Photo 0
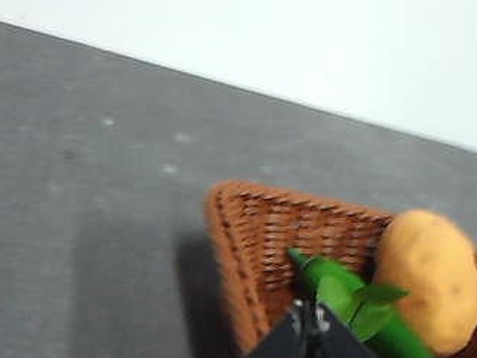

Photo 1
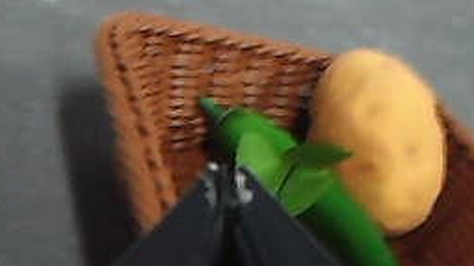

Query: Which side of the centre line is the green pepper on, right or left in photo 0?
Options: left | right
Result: right
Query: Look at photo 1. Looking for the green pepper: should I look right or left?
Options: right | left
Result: right
